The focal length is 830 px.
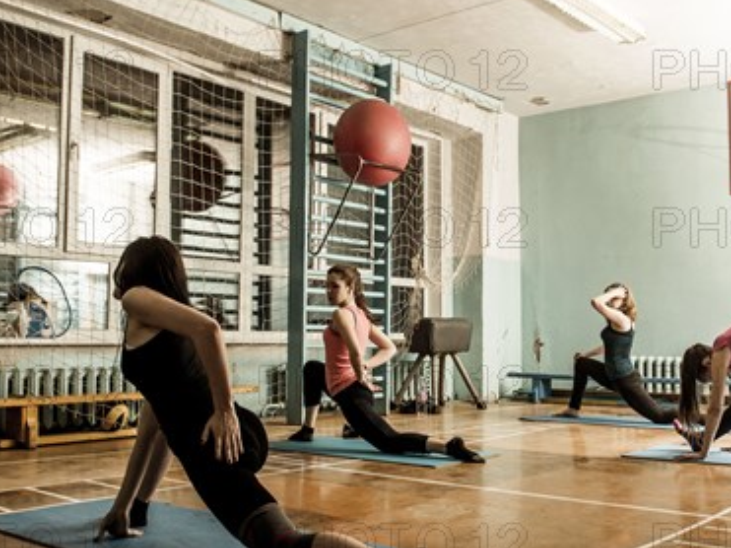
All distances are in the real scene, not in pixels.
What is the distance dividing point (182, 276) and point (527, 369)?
7.31m

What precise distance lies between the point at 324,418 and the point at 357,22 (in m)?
3.21

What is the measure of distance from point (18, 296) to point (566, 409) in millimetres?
4456

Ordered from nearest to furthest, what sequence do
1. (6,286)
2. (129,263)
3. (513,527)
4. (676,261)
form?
(129,263), (513,527), (6,286), (676,261)

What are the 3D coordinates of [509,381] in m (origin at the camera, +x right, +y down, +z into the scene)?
(1.57, 1.17, 8.87)

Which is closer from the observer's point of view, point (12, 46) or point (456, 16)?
point (12, 46)

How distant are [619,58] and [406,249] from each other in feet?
8.88

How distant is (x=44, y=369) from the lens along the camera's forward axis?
17.9ft

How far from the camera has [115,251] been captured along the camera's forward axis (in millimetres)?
5947

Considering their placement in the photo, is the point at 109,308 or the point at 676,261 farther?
the point at 676,261

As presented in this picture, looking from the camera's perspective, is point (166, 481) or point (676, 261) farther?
point (676, 261)

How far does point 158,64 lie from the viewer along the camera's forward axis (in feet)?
20.6

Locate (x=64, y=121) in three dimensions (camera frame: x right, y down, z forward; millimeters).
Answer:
(-1976, -1009, 5697)

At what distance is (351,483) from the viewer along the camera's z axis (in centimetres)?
357

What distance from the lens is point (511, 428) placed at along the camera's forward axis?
5842 mm

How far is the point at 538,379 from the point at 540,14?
12.0ft

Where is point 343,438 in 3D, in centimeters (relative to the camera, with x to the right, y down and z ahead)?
(-13, 100, 506)

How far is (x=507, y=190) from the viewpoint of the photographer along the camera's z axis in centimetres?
911

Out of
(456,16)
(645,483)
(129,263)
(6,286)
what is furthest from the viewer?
(456,16)

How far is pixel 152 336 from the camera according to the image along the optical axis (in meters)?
2.26

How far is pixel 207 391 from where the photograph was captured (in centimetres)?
227

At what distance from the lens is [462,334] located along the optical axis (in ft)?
24.0

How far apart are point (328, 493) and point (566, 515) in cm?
98
